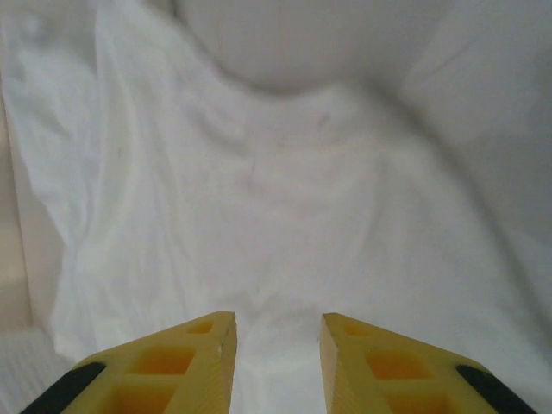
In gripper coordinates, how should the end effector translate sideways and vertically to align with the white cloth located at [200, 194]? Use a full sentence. The gripper should go 2.1 inches to the left and 1.0 inches down.
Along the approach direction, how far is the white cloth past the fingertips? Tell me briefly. I'd say 5.7 inches.
